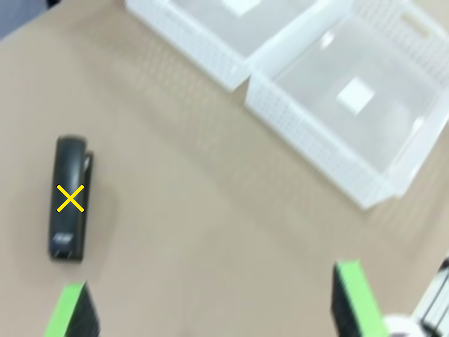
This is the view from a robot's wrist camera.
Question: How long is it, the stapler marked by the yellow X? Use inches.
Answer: It comes to about 4.7 in.

